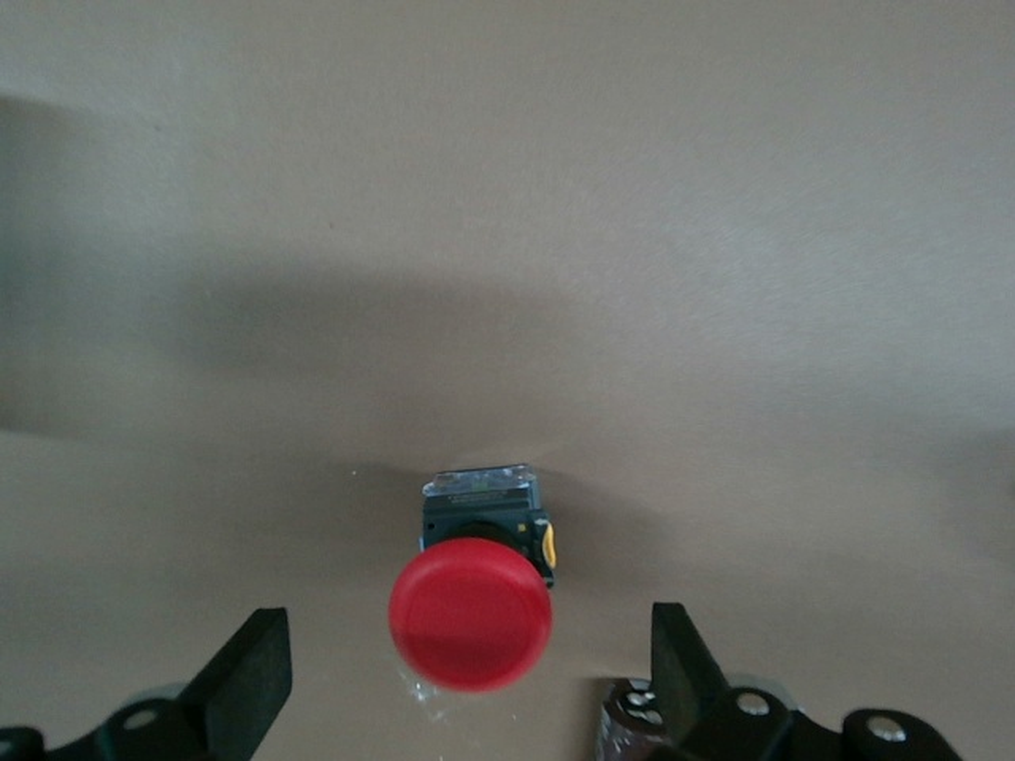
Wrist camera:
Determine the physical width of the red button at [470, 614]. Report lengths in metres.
0.037m

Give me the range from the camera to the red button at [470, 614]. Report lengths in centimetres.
14.0cm

